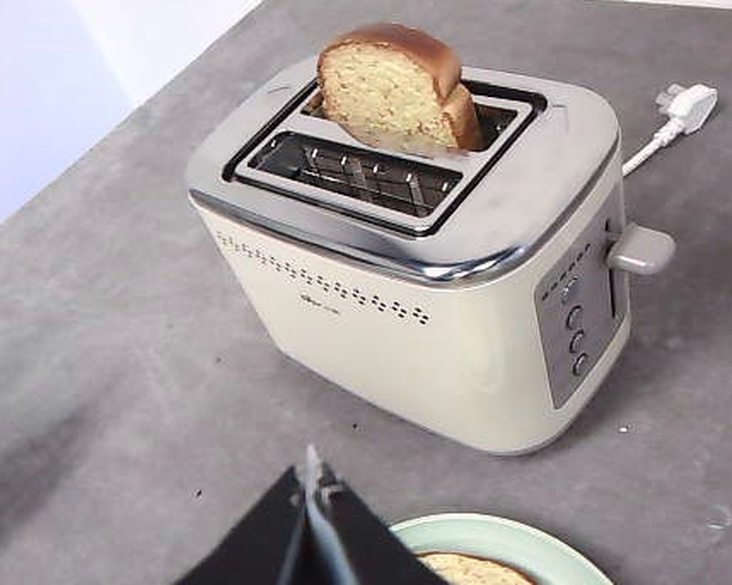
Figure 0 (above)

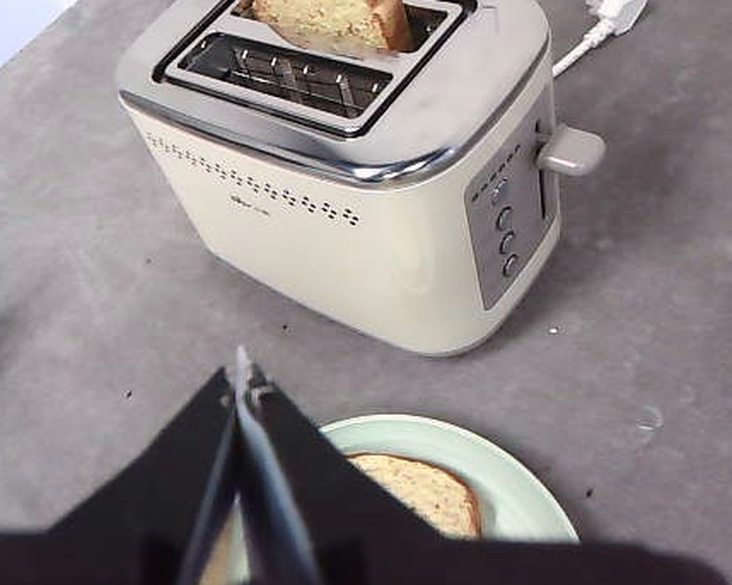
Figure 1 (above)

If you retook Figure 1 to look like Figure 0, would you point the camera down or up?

Up.

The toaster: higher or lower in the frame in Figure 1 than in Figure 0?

Higher.

